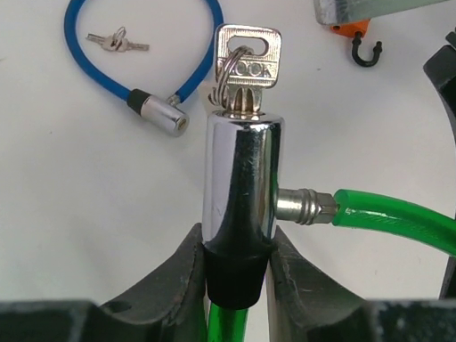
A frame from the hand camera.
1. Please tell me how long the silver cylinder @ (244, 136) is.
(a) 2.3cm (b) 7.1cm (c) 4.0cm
(c) 4.0cm
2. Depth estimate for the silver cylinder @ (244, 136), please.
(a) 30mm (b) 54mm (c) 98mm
(c) 98mm
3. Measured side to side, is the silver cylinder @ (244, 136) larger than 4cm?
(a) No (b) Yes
(a) No
